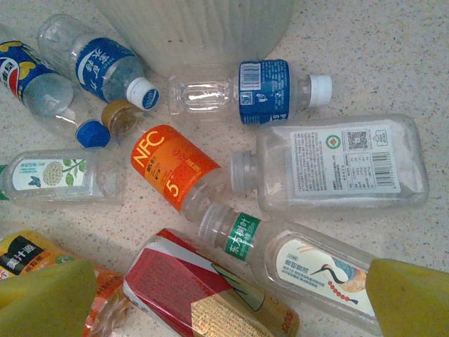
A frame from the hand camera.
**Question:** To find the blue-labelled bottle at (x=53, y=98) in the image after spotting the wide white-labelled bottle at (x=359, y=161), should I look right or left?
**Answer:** left

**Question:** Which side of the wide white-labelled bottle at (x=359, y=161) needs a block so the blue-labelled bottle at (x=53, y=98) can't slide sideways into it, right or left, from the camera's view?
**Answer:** left

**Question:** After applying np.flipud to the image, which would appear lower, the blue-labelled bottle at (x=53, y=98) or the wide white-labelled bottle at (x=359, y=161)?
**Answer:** the blue-labelled bottle

